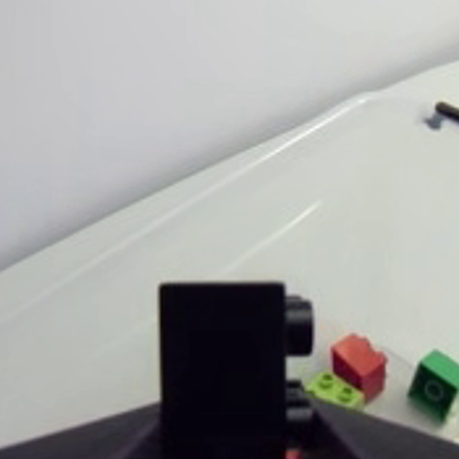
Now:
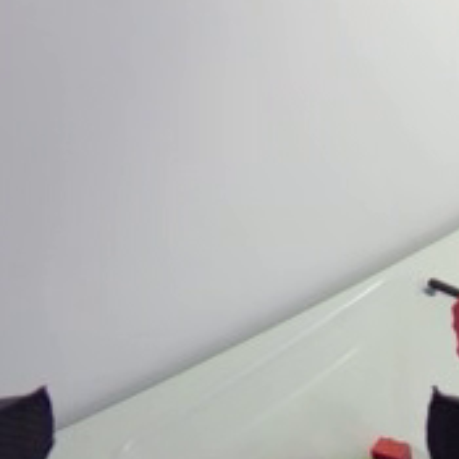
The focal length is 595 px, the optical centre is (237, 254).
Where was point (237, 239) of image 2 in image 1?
[144, 59]
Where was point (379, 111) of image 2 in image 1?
out of view
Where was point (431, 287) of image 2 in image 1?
[438, 114]
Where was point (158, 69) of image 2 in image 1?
out of view
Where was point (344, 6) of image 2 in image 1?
out of view
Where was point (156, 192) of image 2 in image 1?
out of view
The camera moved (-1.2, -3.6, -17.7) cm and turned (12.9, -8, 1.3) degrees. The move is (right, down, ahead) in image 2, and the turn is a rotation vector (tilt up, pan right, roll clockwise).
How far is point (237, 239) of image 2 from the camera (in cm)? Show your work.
Match in image 1: (144, 59)
Lens distortion: too large to triangulate
Estimated depth ≈ 70.8 cm
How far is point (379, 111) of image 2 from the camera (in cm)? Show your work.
Match in image 1: out of view, so can't triangulate
Estimated depth ≈ 73.9 cm
